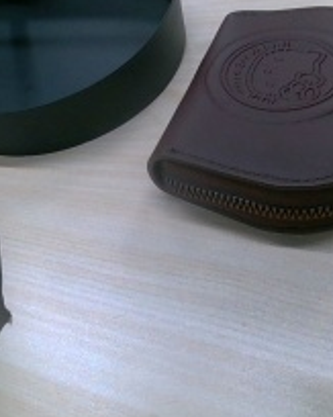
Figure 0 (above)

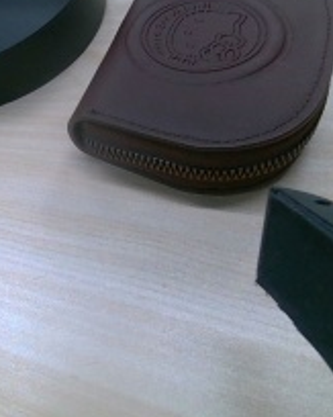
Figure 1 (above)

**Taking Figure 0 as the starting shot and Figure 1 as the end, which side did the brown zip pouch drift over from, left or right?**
right

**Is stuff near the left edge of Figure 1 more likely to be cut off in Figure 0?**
no

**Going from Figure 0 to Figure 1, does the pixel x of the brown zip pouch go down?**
yes

